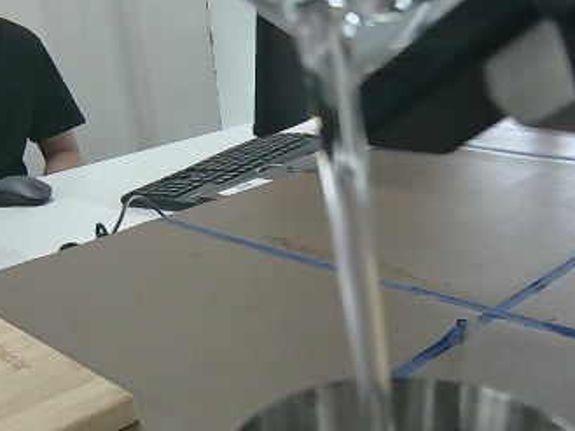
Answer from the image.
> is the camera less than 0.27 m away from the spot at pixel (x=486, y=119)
Yes.
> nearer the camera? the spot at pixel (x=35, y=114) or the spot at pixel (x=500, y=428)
The spot at pixel (x=500, y=428).
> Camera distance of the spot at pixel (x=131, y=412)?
Approximately 0.460 m.
